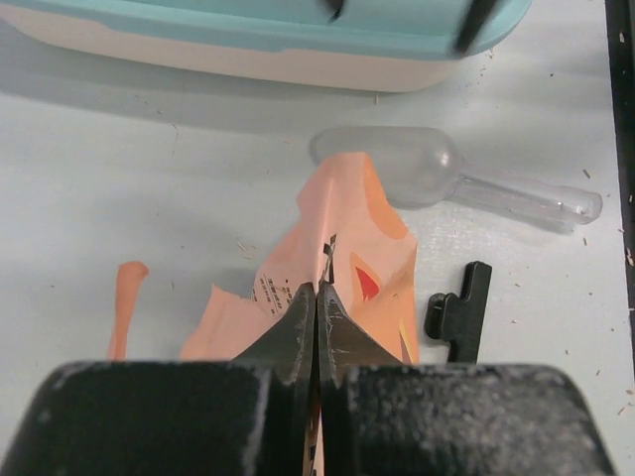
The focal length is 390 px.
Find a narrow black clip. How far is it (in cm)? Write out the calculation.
Position in the image: (454, 317)
Edges: (429, 306), (483, 315)
Size in the image = √((483 - 429)² + (315 - 306)²) = 55 px
Physical size ≈ 4.3 cm
Depth = focal length · physical size / size in the image = 390 · 4.3 / 55 = 30.5 cm
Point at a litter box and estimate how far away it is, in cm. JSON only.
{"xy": [387, 45], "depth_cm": 25.4}
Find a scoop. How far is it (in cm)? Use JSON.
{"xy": [422, 168], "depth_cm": 30.8}
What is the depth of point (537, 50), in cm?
37.0
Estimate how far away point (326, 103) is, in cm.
34.7
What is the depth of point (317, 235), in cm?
15.2
